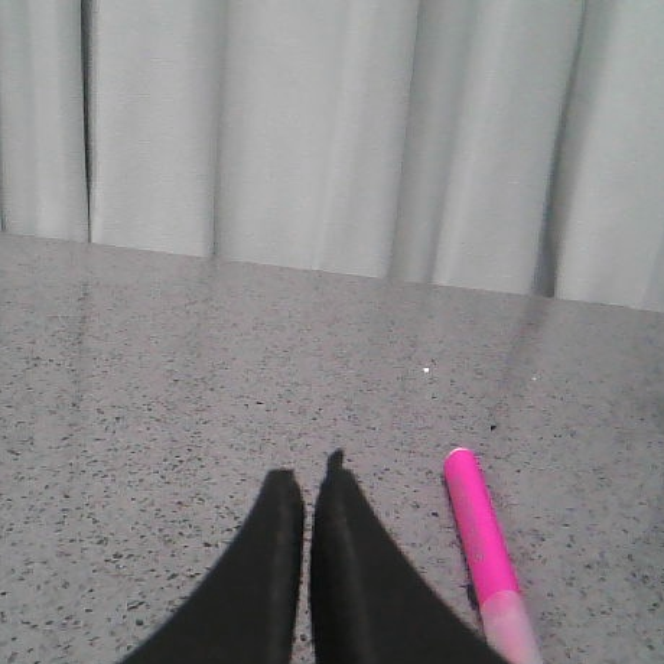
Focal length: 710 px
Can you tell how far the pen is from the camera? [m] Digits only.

0.230

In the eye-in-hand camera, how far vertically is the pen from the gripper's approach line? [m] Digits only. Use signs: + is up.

-0.100

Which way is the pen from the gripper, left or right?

right

